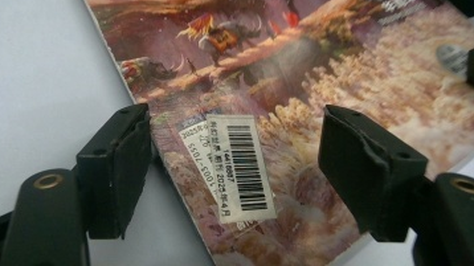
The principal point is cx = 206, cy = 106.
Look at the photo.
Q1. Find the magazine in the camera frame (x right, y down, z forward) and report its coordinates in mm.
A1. (23, -33, 131)

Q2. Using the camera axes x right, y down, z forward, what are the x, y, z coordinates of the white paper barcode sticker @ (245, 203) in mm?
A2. (12, 29, 87)

